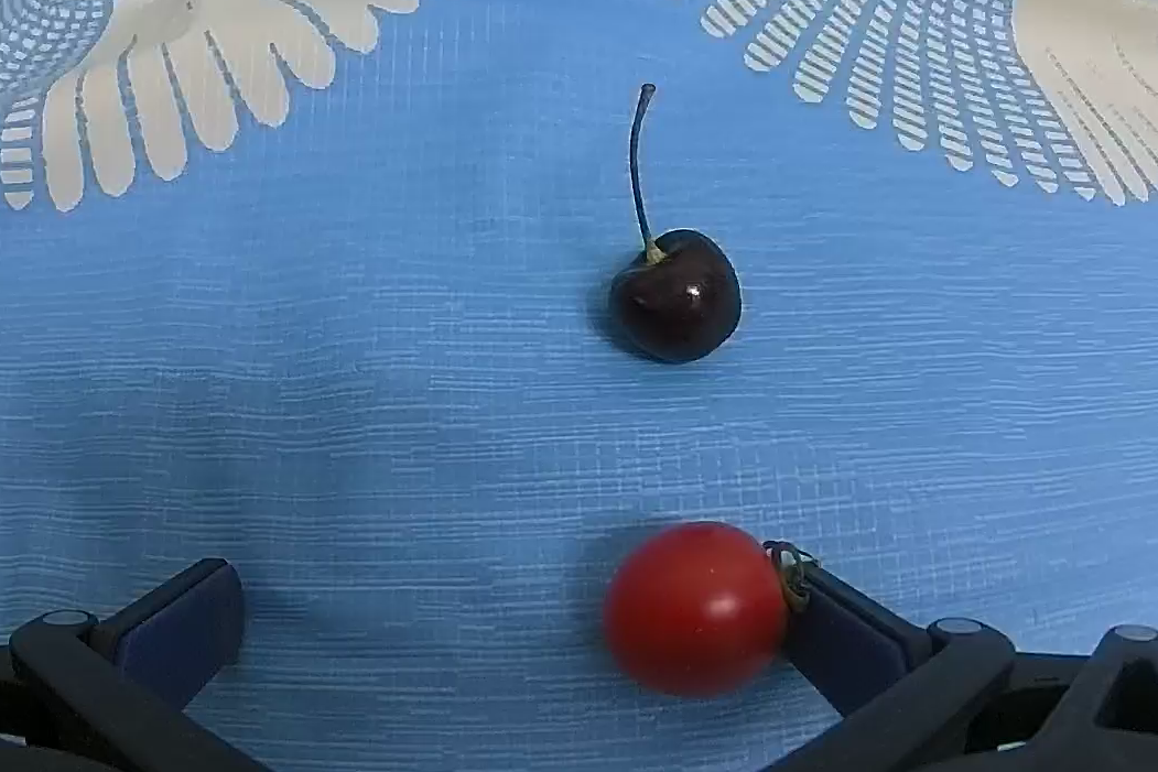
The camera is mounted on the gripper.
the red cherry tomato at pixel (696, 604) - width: 3 cm
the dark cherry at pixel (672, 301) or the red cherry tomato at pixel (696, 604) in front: the red cherry tomato
